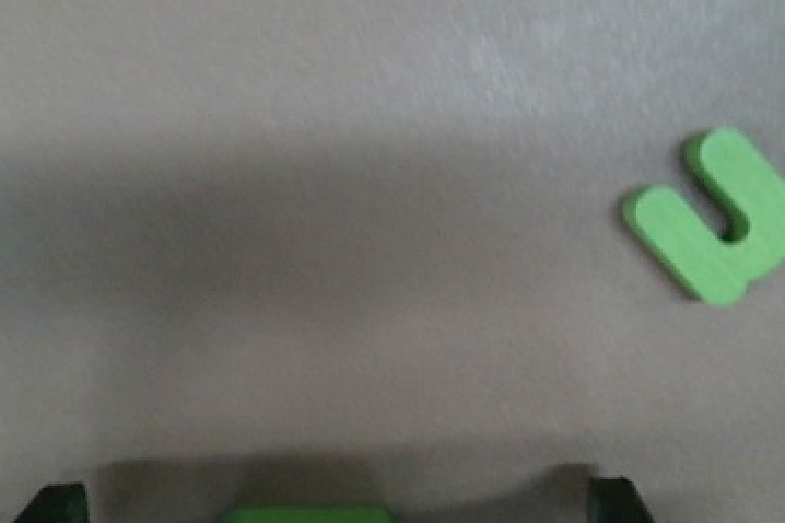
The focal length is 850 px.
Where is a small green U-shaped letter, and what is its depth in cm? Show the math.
Location: (709, 265)
Opposite edges: (665, 264), (773, 168)
Span in the image = sqrt((773 - 665)**2 + (264 - 168)**2) = 144 px
Real span ~ 2.4 cm
Depth = focal length * real span / span in the image = 850 * 2.4 / 144 = 14.2 cm
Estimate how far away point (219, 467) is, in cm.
15.2
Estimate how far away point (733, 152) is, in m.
0.143
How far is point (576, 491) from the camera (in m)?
0.153
